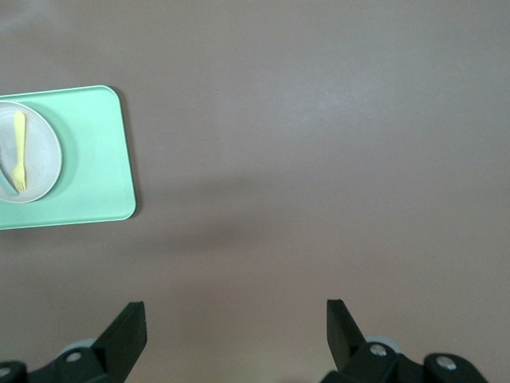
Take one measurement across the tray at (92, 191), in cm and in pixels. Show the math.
Physical span ≈ 26.8 cm
Edge pixels: (58, 90), (68, 223)
Span in the image = √((68 - 58)² + (223 - 90)²) = 133 px
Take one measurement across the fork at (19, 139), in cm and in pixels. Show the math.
Physical span ≈ 15.8 cm
Edge pixels: (19, 111), (19, 191)
Span in the image = 191 - 111 = 80 px
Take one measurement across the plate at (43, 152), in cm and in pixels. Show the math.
Physical span ≈ 18.5 cm
Edge pixels: (31, 108), (31, 201)
Span in the image = 201 - 108 = 93 px
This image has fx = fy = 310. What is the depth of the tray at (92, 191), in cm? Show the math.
Depth = focal length · physical span / span in the image = 310 · 26.8 / 133 = 62.5 cm
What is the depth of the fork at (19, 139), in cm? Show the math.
Depth = focal length · physical span / span in the image = 310 · 15.8 / 80 = 61.2 cm
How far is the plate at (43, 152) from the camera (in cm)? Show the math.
Depth = focal length · physical span / span in the image = 310 · 18.5 / 93 = 61.7 cm
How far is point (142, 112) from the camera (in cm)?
59.5
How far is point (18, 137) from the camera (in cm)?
60.6
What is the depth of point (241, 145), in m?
0.595
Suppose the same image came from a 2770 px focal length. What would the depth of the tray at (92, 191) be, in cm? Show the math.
Depth = focal length · physical span / span in the image = 2770 · 26.8 / 133 = 558.2 cm
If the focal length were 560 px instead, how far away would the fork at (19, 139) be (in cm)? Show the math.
Depth = focal length · physical span / span in the image = 560 · 15.8 / 80 = 110.6 cm
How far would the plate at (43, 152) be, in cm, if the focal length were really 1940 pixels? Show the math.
Depth = focal length · physical span / span in the image = 1940 · 18.5 / 93 = 385.9 cm
